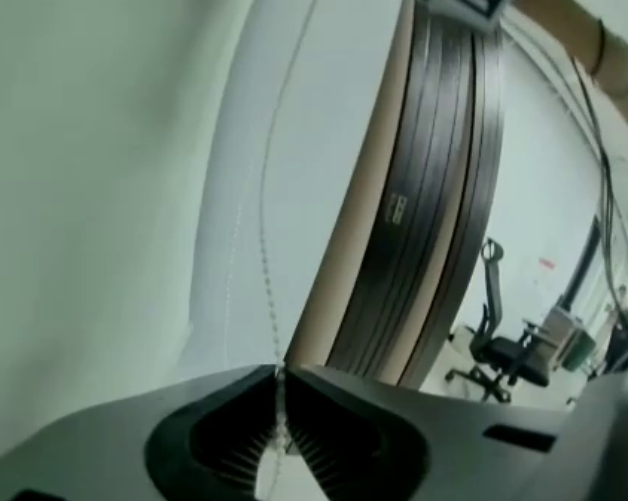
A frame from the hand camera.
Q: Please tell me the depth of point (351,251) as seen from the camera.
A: 46.8 cm
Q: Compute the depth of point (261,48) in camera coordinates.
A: 24.4 cm
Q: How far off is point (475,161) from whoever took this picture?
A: 57.3 cm
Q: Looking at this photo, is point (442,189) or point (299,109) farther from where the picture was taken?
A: point (442,189)
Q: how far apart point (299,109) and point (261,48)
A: 10.5 cm
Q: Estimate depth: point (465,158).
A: 56.9 cm
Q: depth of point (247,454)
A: 7.0 cm
